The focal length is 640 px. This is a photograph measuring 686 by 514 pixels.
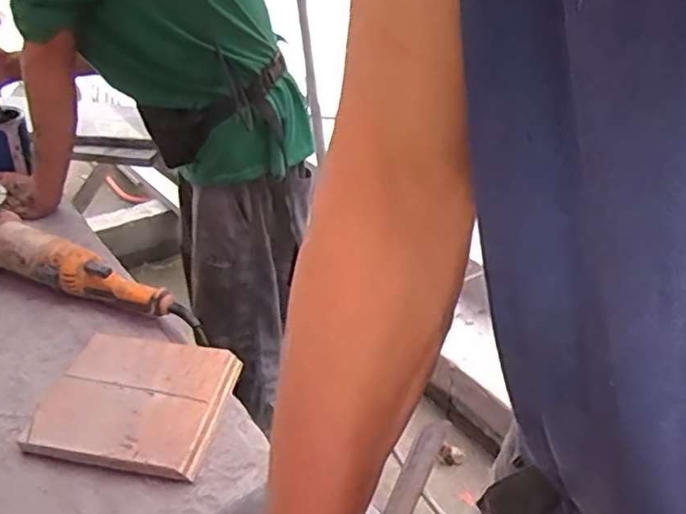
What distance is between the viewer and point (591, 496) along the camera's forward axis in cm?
33.6

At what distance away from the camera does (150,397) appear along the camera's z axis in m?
0.673

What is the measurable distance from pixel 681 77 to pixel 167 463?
0.569 meters

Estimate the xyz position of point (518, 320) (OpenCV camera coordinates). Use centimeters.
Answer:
(8.0, 2.9, 29.1)

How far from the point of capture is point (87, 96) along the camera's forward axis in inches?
48.72

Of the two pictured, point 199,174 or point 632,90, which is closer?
point 632,90

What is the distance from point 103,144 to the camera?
4.009ft

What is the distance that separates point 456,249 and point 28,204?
2.926 ft

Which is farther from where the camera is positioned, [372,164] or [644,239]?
[372,164]

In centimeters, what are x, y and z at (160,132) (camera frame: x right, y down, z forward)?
(-30.4, -20.7, 105.1)

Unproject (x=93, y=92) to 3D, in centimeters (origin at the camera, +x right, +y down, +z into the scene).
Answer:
(-49.6, -32.6, 124.8)

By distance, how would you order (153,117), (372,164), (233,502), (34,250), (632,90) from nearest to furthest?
(632,90), (372,164), (233,502), (34,250), (153,117)

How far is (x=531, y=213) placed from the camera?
241 mm

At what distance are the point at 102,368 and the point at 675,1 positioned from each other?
68.2 centimetres

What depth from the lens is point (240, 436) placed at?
2.152 ft

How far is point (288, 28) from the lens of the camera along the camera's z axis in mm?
2168

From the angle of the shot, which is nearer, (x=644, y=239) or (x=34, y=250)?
(x=644, y=239)

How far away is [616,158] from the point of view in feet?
0.583

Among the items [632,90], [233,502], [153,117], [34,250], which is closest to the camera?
[632,90]

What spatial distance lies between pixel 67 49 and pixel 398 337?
82.7 centimetres

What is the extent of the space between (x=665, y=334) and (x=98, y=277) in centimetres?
74.4

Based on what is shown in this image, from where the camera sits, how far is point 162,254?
95.05 inches

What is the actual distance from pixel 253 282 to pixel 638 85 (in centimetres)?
104.5
